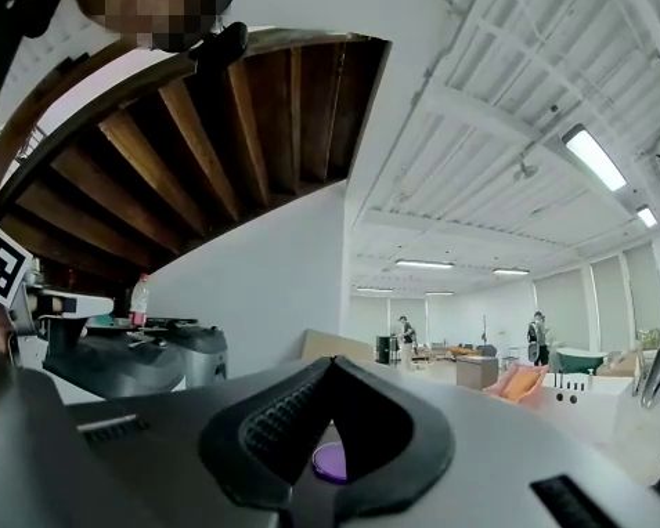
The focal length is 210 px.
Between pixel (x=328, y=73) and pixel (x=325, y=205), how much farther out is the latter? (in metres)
1.00
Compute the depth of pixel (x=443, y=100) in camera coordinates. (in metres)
0.93
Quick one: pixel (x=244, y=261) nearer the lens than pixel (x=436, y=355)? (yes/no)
yes
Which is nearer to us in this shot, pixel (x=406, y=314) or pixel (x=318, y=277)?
pixel (x=318, y=277)
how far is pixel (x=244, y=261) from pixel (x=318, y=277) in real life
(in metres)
0.61
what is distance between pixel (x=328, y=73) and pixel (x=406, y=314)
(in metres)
4.74
